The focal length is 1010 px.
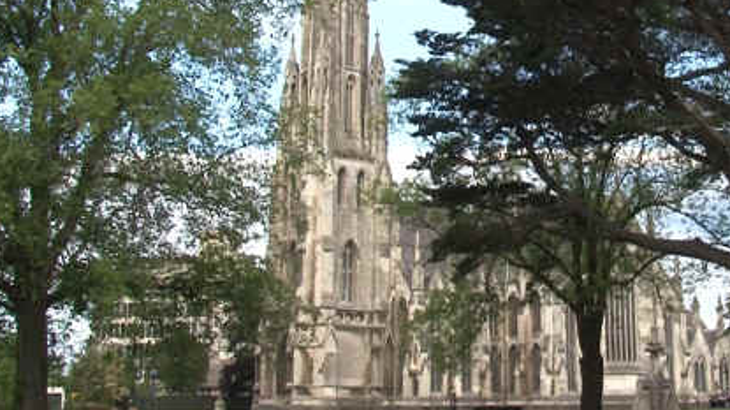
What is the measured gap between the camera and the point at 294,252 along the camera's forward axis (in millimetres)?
71092

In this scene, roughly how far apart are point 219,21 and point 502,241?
8.16 meters

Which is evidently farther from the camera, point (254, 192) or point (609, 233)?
point (254, 192)

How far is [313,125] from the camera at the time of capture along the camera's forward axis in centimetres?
2821

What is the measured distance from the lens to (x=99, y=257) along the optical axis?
22322 mm

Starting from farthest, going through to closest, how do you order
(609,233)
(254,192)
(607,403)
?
(607,403)
(254,192)
(609,233)

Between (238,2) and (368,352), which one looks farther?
(368,352)

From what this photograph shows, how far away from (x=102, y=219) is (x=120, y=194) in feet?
2.37

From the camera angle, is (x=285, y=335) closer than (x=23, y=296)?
No

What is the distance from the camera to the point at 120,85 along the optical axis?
2198 centimetres

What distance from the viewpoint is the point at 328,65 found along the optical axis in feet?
234

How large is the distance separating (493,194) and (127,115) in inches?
328

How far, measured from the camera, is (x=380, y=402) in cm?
6627

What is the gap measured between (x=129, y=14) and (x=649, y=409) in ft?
48.4

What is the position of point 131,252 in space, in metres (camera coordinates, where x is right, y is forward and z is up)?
(-5.15, 23.00, -1.04)

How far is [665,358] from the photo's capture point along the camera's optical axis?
75.6 m

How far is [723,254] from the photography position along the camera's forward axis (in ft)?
69.4

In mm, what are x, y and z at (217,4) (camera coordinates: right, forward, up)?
(-3806, 26390, 5190)

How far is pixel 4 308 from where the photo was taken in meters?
27.5

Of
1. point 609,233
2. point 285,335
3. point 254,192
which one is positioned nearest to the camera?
point 609,233

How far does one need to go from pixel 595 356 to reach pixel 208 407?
49.9 meters

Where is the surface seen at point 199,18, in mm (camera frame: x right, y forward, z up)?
(-3707, 23021, 4203)

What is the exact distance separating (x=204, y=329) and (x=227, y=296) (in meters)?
1.52
